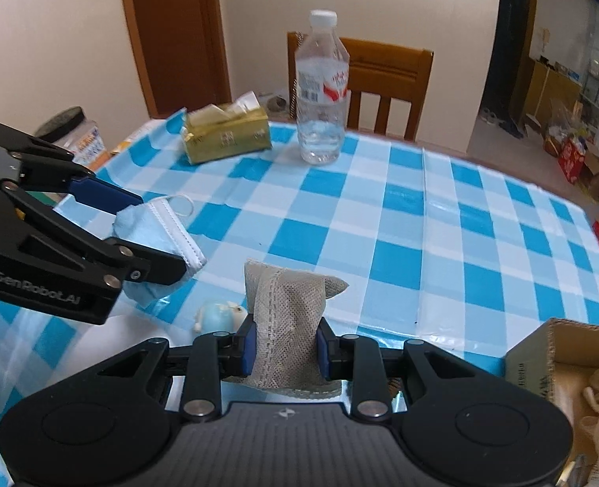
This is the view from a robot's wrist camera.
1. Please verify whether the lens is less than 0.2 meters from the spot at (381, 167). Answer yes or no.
no
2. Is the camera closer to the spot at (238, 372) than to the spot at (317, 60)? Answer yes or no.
yes
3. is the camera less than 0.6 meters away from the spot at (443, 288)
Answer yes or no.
yes
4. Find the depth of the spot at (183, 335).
approximately 0.254 meters
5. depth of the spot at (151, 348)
approximately 0.081 meters
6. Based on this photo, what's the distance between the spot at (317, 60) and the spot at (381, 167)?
approximately 0.190 meters
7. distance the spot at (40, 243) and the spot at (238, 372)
approximately 0.085 meters
